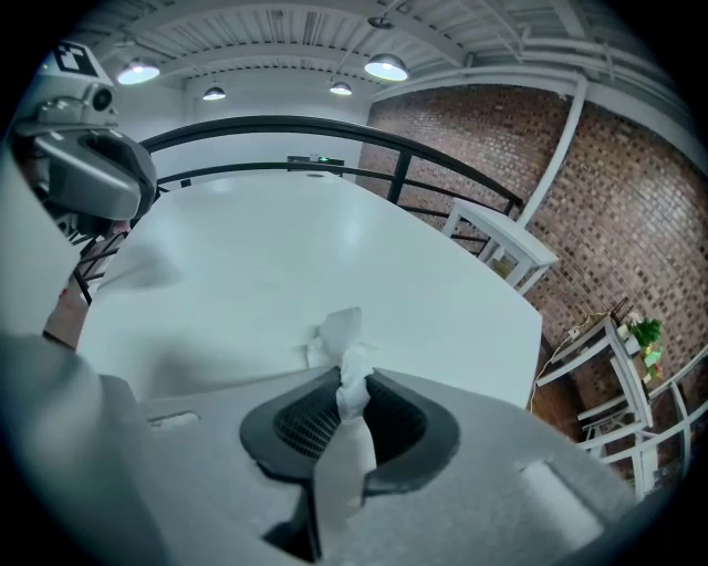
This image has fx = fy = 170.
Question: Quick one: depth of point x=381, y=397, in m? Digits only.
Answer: 0.081

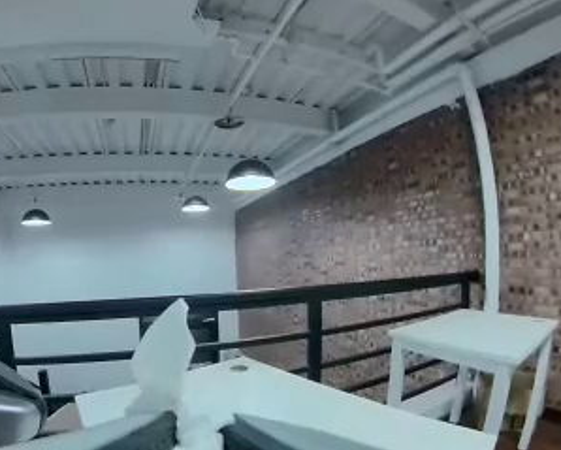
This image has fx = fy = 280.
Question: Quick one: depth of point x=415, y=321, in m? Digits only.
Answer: 2.425

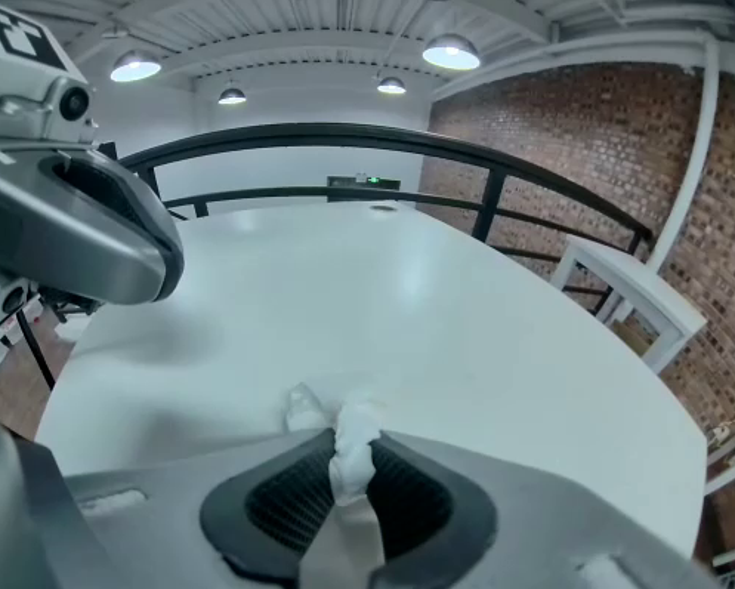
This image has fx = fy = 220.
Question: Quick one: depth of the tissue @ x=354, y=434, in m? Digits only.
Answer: 0.089

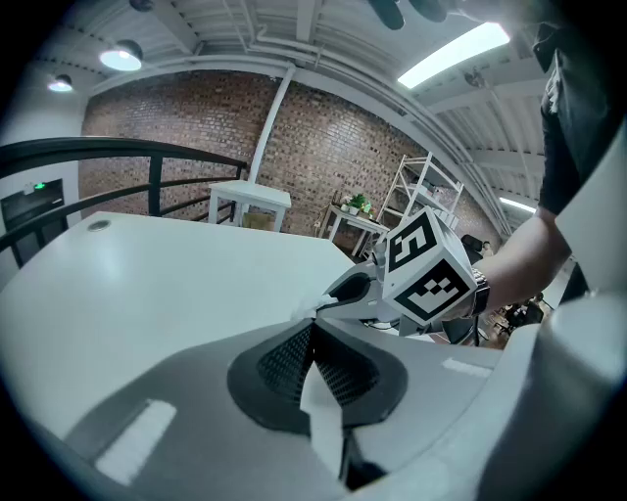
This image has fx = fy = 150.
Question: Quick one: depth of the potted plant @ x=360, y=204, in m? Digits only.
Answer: 1.711

